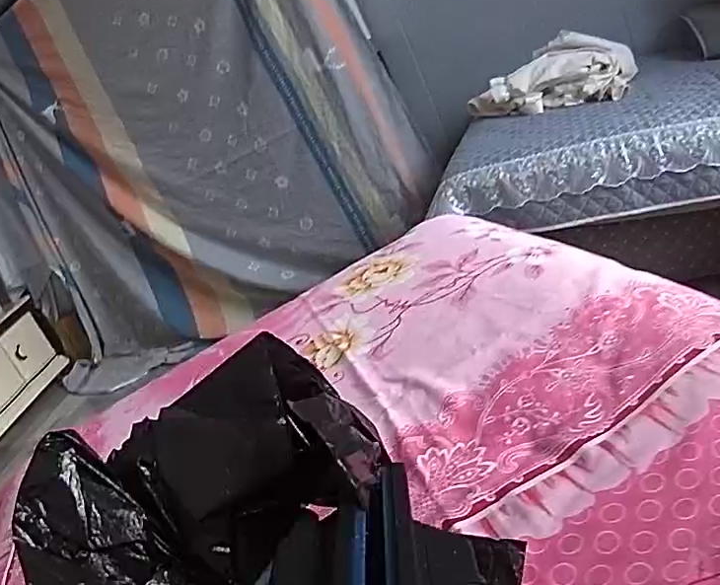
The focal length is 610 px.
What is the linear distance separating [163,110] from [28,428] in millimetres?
1540

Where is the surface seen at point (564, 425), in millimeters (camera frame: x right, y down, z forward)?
(140, 90, 391)

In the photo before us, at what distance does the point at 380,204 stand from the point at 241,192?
49.7 cm

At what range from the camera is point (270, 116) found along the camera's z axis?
1897mm

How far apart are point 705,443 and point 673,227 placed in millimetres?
1082

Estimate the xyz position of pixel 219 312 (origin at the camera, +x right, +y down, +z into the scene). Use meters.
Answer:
(-0.550, 0.074, 2.333)

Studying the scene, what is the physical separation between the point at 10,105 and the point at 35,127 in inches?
6.84

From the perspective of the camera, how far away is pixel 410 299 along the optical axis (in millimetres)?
649

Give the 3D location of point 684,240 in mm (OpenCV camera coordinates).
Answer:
(739, -128, 1241)

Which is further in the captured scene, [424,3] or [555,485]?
[424,3]

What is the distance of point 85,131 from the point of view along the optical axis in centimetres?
212.4

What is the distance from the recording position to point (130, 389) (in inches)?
90.64

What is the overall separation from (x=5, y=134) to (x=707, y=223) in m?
2.599

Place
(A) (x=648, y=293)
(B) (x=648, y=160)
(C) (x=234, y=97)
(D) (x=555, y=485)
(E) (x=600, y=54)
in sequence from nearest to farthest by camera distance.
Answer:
(D) (x=555, y=485), (A) (x=648, y=293), (B) (x=648, y=160), (E) (x=600, y=54), (C) (x=234, y=97)

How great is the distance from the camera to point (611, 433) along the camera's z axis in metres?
0.358

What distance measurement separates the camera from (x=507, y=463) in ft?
1.271

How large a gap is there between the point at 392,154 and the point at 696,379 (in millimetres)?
1628

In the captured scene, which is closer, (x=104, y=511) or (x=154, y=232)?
(x=104, y=511)

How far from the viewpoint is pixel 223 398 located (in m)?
0.128

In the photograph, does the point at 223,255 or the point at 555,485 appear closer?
the point at 555,485

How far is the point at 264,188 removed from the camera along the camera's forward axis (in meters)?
2.035

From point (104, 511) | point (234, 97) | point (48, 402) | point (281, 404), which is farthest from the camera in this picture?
point (48, 402)

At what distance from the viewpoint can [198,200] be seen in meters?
2.137
